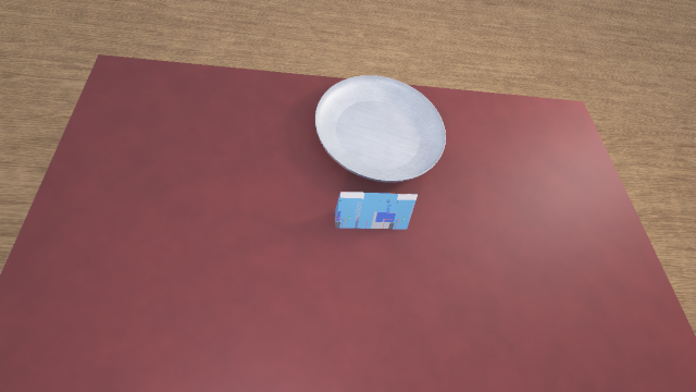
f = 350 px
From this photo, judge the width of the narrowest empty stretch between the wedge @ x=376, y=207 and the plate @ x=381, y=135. 5 cm
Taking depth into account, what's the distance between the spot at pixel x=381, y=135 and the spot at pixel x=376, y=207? 20 cm
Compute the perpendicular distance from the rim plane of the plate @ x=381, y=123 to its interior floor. 3 cm
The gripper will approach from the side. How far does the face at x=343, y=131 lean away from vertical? 90°
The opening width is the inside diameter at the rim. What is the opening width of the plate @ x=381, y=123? 26 cm
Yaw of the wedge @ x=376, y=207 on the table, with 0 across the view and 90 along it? 3°
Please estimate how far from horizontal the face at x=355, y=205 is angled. 67°
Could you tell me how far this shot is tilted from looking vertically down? 30°
